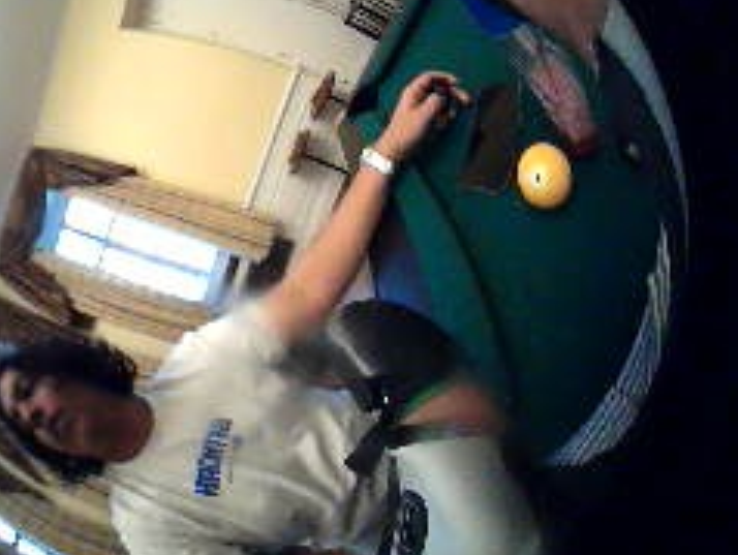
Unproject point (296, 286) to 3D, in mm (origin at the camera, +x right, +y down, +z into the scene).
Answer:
(-120, 18, 397)

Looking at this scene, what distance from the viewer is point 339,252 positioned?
0.370 metres

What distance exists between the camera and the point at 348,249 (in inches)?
14.53

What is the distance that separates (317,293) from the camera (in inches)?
15.39

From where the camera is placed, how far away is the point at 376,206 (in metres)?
0.356

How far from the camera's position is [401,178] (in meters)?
0.349

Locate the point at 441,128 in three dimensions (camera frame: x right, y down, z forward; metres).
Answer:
(0.127, -0.217, 0.336)

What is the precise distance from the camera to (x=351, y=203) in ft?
1.161

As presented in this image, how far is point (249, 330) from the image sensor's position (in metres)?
0.358

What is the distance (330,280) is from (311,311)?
0.207 feet

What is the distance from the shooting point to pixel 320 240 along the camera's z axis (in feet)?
1.242

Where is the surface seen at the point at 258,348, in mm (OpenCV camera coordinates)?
(-165, 120, 353)

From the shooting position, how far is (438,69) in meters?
0.350

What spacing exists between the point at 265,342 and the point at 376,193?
0.947ft
